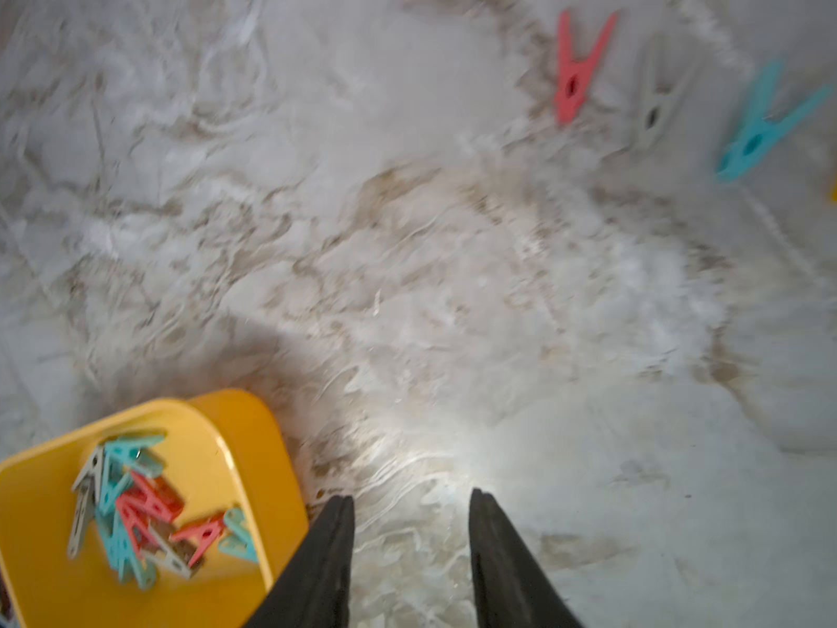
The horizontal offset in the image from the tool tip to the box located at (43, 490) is 320 mm to the left.
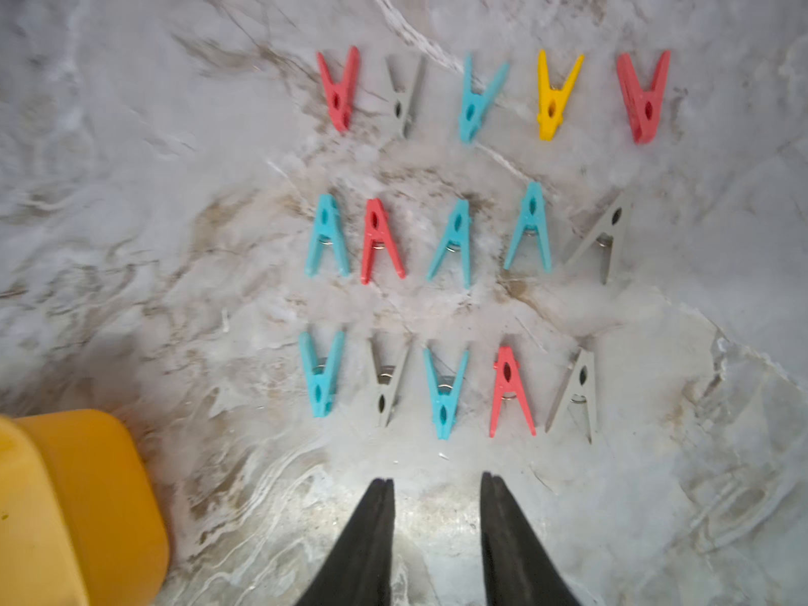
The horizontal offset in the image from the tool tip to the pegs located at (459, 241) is 12 mm to the right.
